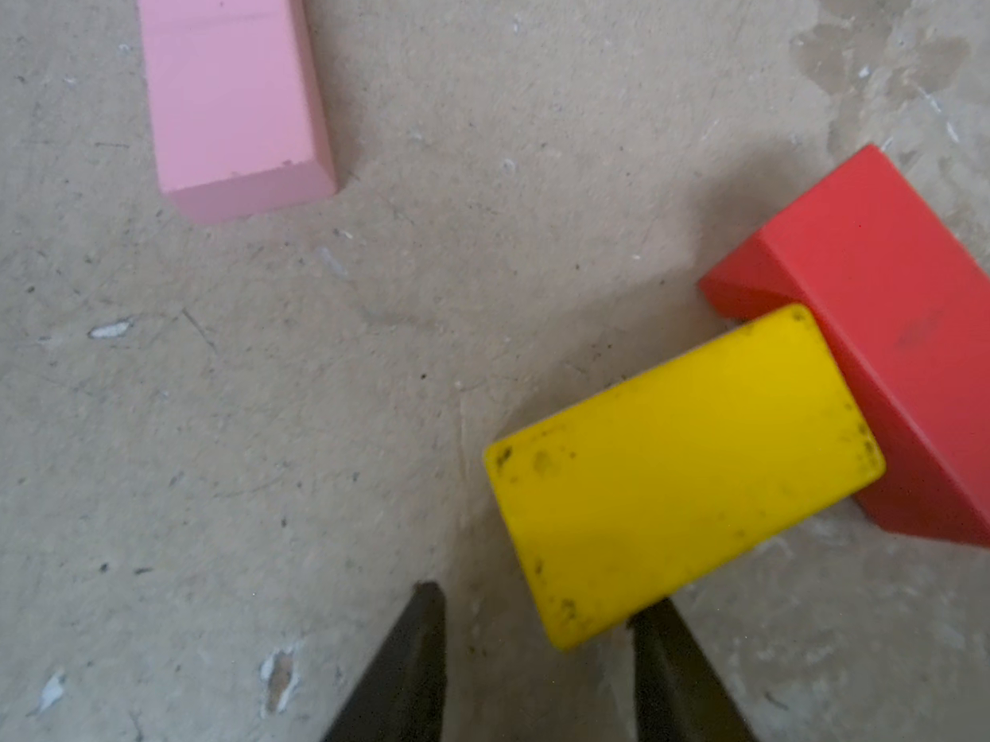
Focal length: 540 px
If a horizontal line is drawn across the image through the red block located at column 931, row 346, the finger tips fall below it.
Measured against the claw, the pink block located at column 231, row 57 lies left.
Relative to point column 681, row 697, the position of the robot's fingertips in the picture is higher.
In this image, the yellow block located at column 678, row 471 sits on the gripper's right.
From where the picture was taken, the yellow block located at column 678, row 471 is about 8.1 centimetres away.
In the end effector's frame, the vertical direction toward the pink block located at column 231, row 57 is up.
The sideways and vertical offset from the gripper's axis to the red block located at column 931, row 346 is 6.6 centimetres right and 4.3 centimetres up.
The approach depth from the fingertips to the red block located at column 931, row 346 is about 1.4 centimetres.
